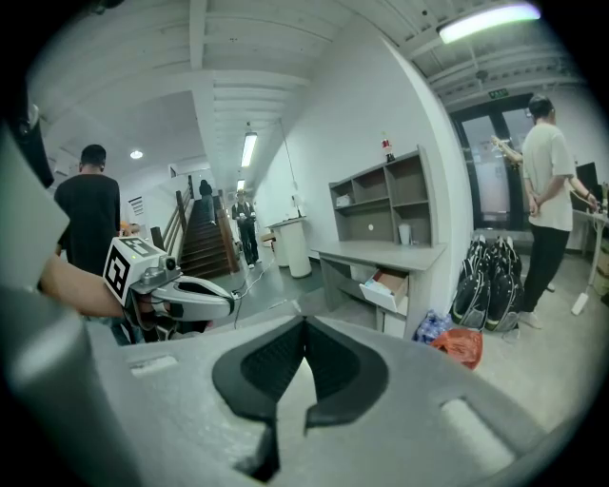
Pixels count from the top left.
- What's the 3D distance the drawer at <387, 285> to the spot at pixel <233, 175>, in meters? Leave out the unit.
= 4.673
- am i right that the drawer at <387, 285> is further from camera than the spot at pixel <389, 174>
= no
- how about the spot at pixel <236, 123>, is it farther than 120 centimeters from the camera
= yes
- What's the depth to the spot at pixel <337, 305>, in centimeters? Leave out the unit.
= 150.9
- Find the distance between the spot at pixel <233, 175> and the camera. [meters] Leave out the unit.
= 3.820
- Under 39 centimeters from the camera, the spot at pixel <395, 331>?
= no
